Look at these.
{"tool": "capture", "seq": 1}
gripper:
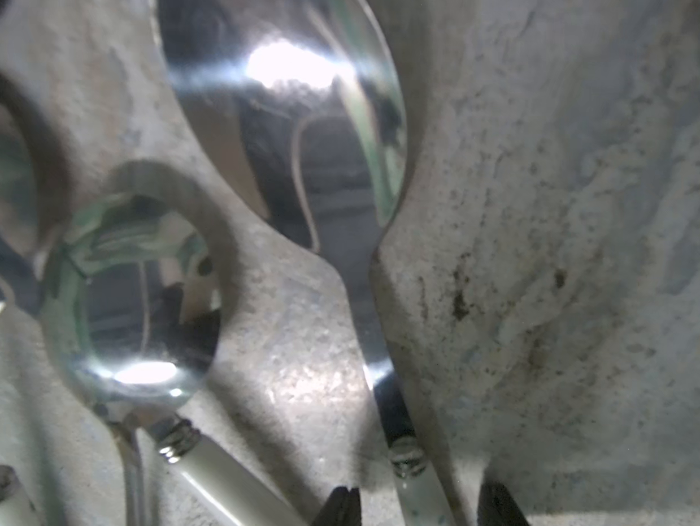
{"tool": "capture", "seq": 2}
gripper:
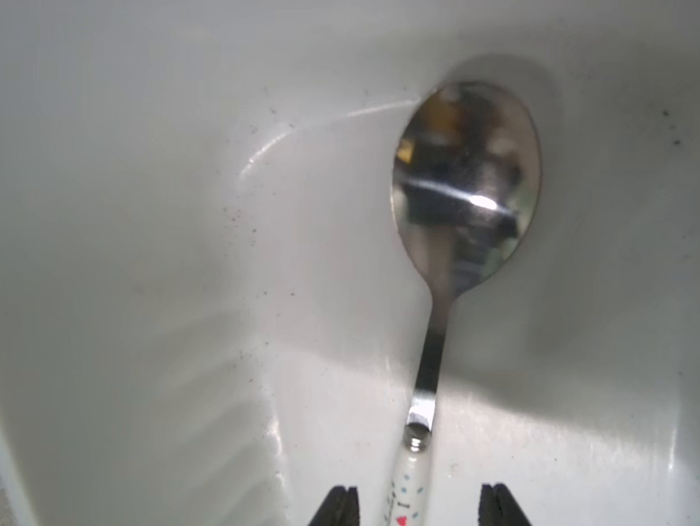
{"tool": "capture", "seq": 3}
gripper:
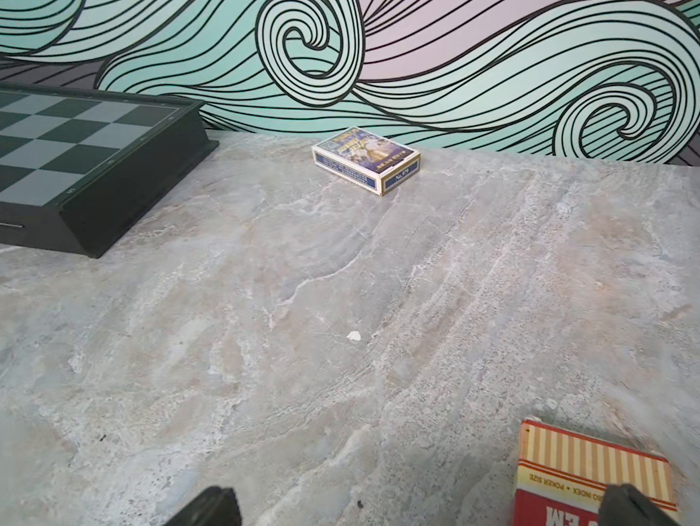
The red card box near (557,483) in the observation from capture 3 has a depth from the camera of 144 mm.
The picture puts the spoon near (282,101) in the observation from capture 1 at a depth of 69 mm.
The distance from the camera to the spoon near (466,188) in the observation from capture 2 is 87 mm.
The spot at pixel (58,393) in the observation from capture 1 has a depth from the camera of 116 mm.
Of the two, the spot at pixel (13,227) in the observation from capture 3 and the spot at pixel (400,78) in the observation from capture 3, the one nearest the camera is the spot at pixel (13,227) in the observation from capture 3.
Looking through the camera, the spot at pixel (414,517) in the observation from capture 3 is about 160 mm away.
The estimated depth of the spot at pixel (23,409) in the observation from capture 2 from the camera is 107 mm.
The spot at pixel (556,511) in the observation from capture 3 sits 136 mm from the camera.
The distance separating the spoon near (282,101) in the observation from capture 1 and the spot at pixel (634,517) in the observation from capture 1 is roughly 113 mm.
